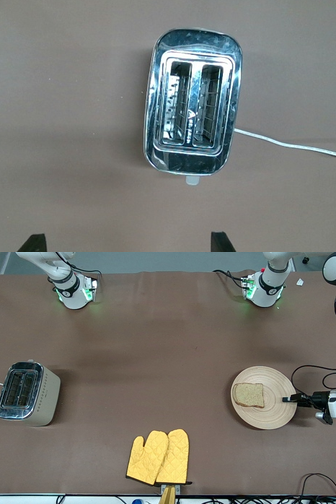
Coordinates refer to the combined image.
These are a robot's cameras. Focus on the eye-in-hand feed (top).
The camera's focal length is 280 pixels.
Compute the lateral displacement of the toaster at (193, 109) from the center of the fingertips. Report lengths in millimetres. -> Right by 93 mm.
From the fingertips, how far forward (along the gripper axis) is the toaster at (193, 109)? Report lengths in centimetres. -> 32.1 cm.
